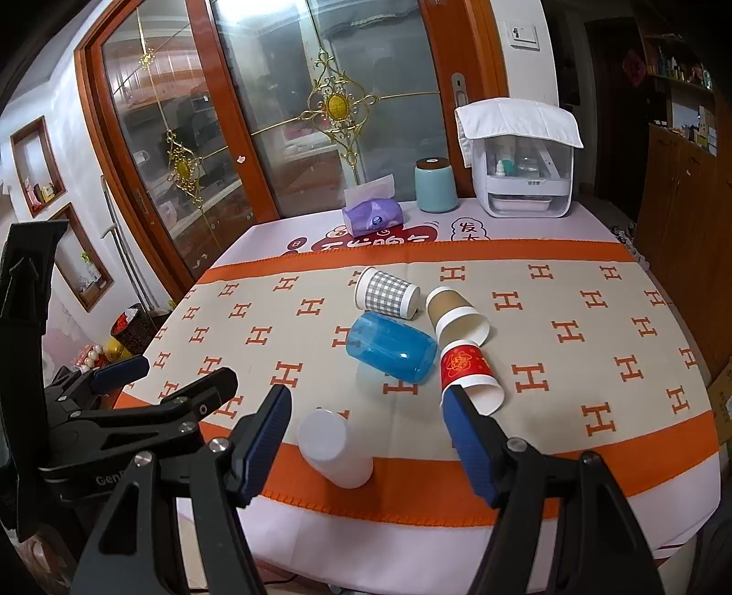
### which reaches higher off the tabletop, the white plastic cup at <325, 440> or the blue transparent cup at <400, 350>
The white plastic cup.

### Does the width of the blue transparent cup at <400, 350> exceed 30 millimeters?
Yes.

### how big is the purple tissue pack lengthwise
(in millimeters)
142 millimeters.

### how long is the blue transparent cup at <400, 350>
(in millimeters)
112 millimeters.

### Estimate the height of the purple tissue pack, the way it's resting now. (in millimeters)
67 millimeters.

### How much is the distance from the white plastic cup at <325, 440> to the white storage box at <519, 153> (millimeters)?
688 millimeters.

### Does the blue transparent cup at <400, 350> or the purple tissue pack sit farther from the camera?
The purple tissue pack.

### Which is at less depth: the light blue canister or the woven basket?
The light blue canister.

